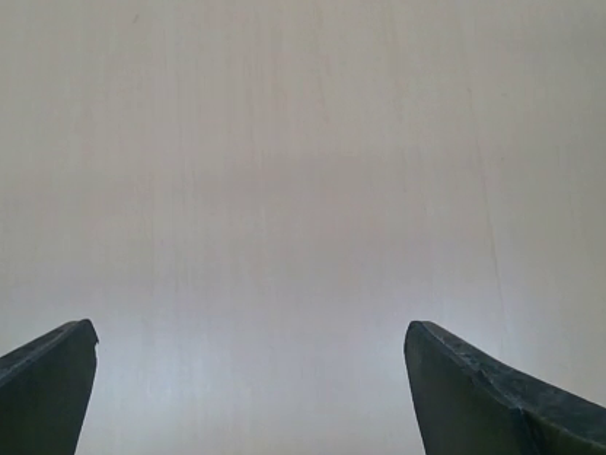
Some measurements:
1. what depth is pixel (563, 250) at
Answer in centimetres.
Somewhere near 35.3 centimetres.
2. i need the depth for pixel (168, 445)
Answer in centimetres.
About 29.0 centimetres from the camera.
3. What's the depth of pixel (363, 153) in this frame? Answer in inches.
About 14.2 inches.
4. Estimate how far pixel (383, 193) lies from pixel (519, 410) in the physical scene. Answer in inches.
That's roughly 10.8 inches.
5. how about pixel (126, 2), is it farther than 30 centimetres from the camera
Yes
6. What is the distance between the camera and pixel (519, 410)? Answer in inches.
Its depth is about 3.4 inches.
